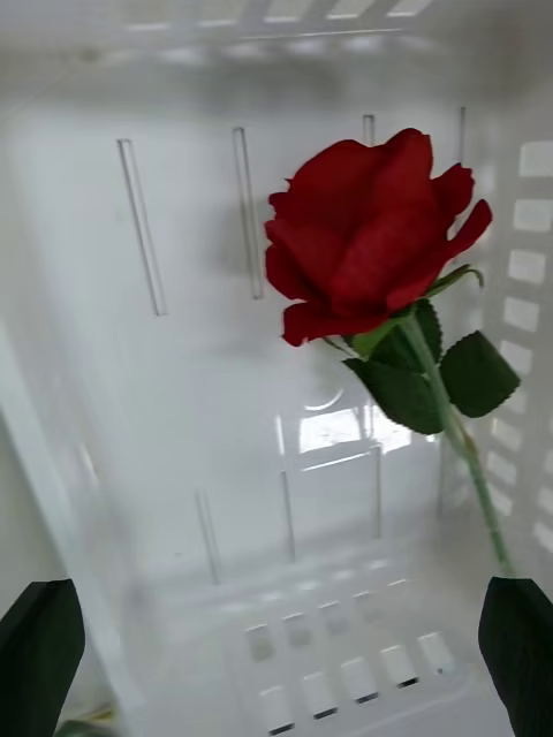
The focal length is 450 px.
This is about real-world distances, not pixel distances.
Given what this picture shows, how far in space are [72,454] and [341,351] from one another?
0.148 m

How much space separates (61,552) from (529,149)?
0.957 feet

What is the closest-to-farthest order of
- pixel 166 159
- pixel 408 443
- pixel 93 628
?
pixel 166 159 → pixel 93 628 → pixel 408 443

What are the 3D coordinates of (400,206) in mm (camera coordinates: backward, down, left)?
(-151, -55, -43)

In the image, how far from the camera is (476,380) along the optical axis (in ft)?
0.658

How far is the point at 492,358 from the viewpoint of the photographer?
0.648 feet

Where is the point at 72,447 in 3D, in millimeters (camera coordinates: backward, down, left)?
(-225, 39, 99)

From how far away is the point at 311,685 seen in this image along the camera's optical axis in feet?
0.869

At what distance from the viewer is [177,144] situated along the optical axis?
7.38 inches

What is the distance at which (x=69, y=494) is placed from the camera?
20.6 cm

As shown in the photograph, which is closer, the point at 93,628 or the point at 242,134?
the point at 242,134

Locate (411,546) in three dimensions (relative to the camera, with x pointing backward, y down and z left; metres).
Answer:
(-0.315, 0.124, -0.099)

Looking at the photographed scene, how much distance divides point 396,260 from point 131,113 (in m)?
0.121

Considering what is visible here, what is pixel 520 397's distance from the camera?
0.254m

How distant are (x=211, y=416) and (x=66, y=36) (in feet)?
0.550

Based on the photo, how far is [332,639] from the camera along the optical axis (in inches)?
11.31

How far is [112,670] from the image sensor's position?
24.7 centimetres

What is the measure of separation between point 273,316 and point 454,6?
0.143 m

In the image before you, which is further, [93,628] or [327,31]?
[93,628]

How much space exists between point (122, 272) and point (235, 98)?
87 millimetres

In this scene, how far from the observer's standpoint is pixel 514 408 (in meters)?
0.259

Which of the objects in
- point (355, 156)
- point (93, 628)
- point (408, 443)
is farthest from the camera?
point (408, 443)

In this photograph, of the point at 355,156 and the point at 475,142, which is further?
the point at 475,142
